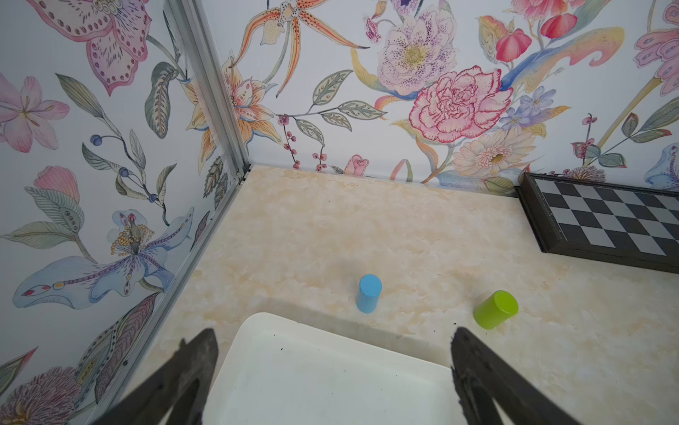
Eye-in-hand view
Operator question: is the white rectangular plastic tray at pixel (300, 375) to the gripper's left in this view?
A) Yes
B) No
A) Yes

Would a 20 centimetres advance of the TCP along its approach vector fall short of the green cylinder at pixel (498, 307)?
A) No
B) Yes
A) No

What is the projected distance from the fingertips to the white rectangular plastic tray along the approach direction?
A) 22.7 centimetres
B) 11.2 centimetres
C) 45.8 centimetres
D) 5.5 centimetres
B) 11.2 centimetres

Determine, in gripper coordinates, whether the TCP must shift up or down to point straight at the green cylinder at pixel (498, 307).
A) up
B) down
B) down

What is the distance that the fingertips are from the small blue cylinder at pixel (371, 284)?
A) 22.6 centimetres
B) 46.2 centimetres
A) 22.6 centimetres

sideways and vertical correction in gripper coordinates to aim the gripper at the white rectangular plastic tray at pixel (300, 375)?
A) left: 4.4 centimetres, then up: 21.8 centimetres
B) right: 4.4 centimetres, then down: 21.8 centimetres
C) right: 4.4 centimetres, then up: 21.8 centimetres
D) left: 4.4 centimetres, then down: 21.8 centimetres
D) left: 4.4 centimetres, then down: 21.8 centimetres

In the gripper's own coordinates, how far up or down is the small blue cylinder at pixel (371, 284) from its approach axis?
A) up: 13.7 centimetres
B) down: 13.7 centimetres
B) down: 13.7 centimetres

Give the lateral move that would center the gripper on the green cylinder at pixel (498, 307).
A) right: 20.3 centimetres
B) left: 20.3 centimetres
A) right: 20.3 centimetres

